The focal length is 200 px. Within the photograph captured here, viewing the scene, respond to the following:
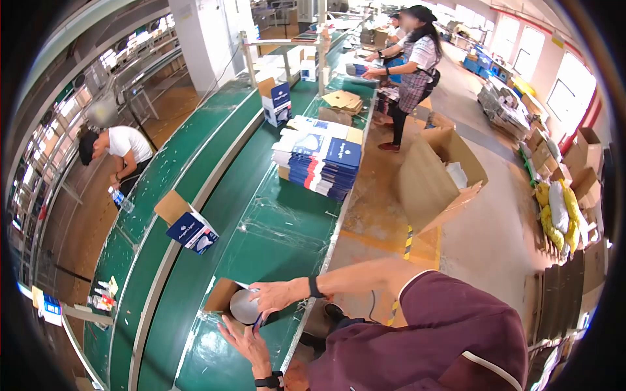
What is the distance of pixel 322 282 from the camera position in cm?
44.7

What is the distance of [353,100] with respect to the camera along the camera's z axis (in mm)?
1183

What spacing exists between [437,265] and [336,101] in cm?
159.7

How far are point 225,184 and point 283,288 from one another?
0.671 meters

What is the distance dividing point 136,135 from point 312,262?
1.562m

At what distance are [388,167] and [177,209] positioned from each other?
72.56 inches

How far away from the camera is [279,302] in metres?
0.465

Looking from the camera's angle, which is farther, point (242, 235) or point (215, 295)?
point (242, 235)

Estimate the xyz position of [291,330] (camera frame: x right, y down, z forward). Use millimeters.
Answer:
(-74, 507, 608)

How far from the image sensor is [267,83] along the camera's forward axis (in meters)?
1.002

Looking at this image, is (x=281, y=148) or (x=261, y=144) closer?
(x=281, y=148)

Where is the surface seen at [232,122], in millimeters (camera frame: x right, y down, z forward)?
(-543, -484, 1244)

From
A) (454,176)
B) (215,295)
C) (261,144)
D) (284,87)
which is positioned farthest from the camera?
(454,176)

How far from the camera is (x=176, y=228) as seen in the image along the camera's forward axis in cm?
57.5

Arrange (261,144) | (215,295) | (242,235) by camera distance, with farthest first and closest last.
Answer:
1. (261,144)
2. (242,235)
3. (215,295)

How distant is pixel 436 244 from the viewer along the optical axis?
60.43 inches

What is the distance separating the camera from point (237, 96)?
1.370 metres

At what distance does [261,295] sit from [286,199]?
0.489m

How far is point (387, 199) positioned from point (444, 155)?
2.239ft

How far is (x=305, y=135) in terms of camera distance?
2.726 ft

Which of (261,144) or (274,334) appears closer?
(274,334)

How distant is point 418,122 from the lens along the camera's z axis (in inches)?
92.24

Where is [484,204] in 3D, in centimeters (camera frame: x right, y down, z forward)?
(179.3, 11.8, 148.8)
